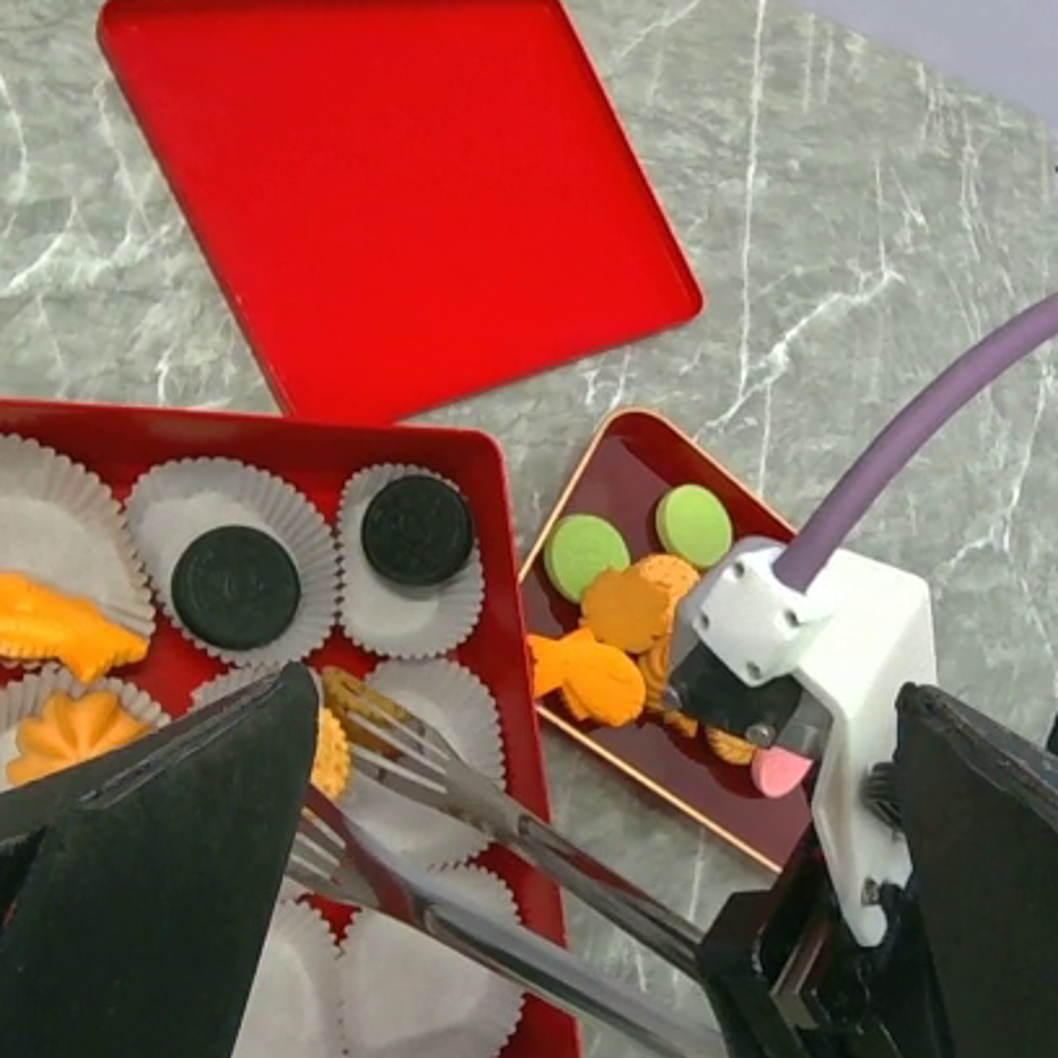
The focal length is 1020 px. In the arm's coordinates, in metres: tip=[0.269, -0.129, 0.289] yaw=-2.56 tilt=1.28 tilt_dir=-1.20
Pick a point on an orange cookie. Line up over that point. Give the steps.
Orange cookie: at (626, 610)
Spot straight below the gripper: (187, 831)
Offset right in the picture ≈ 0.169 m
Offset up in the picture ≈ 0.107 m
Picture right, in the arm's axes = (cos(yaw), sin(yaw)) = (cos(-2.56), sin(-2.56)) = (-0.836, -0.549)
Picture up, in the arm's axes = (-sin(yaw), cos(yaw)) = (0.549, -0.836)
Move = offset right * picture right + offset up * picture up = 0.169 * (-0.836, -0.549) + 0.107 * (0.549, -0.836) = (-0.083, -0.182) m
Goal = tip + move = (0.269, -0.129) + (-0.083, -0.182) = (0.186, -0.311) m
Distance to move = sqrt((-0.083)^2 + (-0.182)^2) = 0.200 m
Lined up before the move (within 0.02 m)? 0.200 >= 0.02, so no
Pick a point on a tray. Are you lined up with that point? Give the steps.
Tray: at (117, 442)
Spot straight below the gripper: (187, 831)
Offset right in the picture ≈ -0.049 m
Offset up in the picture ≈ 0.124 m
Picture right, in the arm's axes = (cos(yaw), sin(yaw)) = (cos(-2.56), sin(-2.56)) = (-0.836, -0.549)
Picture up, in the arm's axes = (-sin(yaw), cos(yaw)) = (0.549, -0.836)
Move = offset right * picture right + offset up * picture up = -0.049 * (-0.836, -0.549) + 0.124 * (0.549, -0.836) = (0.109, -0.077) m
Goal = tip + move = (0.269, -0.129) + (0.109, -0.077) = (0.378, -0.206) m
Distance to move = sqrt(0.109^2 + (-0.077)^2) = 0.133 m
Lined up (within 0.02 m)? 0.133 >= 0.02, so no
